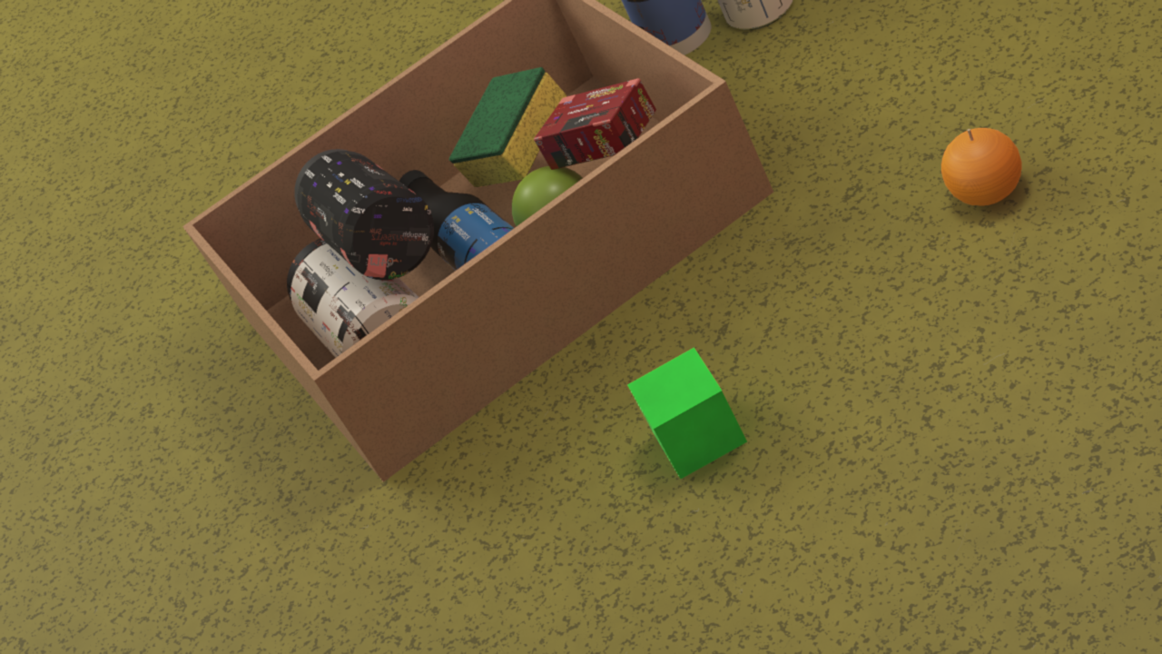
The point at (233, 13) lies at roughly 2.3 m from the camera.
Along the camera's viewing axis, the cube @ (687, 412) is 1.4 m out.
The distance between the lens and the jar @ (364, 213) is 1.6 m.
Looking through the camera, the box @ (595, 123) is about 1.6 m away.
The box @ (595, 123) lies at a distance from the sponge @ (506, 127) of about 0.1 m.
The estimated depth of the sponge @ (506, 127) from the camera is 1.7 m.
